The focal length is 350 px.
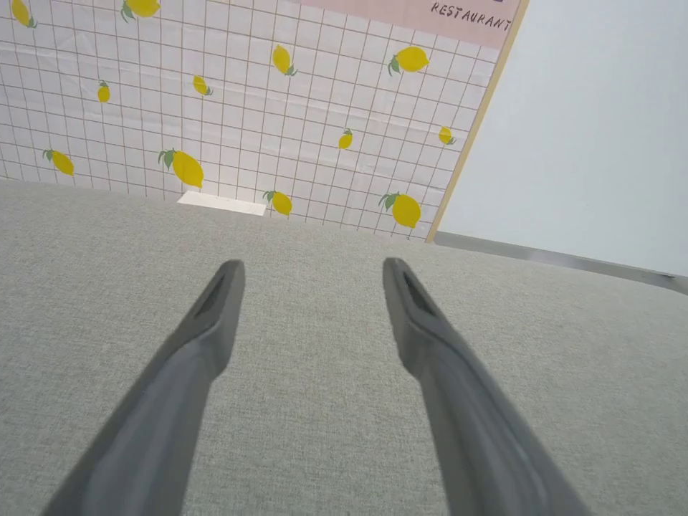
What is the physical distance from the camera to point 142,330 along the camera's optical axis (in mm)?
240

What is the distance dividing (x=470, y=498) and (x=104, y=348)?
23.8 cm

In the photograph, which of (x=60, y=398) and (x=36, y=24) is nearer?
(x=60, y=398)

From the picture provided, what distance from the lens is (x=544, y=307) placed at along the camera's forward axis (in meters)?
0.40

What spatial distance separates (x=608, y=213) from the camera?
1237 millimetres

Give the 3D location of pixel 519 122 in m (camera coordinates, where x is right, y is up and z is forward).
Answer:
(0.500, 0.388, 1.054)

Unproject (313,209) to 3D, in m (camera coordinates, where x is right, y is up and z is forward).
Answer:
(-0.085, 0.136, 0.977)

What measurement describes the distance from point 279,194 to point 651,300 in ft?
2.51

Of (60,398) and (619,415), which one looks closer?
(60,398)

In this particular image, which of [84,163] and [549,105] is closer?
[84,163]

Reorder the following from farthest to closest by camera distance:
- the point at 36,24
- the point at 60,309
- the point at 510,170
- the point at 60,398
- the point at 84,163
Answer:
1. the point at 510,170
2. the point at 84,163
3. the point at 36,24
4. the point at 60,309
5. the point at 60,398

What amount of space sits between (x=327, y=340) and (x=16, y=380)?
8.04 inches

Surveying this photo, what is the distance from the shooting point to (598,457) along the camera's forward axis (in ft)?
0.83

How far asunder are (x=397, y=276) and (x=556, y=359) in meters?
0.28

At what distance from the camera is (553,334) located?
359mm

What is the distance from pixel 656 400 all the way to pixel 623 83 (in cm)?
104.8

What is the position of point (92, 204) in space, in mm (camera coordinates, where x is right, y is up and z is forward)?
(-293, 62, 375)

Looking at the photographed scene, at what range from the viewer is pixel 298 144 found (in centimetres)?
87.9

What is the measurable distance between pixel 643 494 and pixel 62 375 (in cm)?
37.3

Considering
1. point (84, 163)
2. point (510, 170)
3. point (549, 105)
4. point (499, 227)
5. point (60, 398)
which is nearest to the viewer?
point (60, 398)

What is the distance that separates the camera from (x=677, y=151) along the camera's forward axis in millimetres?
1129

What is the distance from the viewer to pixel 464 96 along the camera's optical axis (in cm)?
84.5

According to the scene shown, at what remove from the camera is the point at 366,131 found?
0.87 m
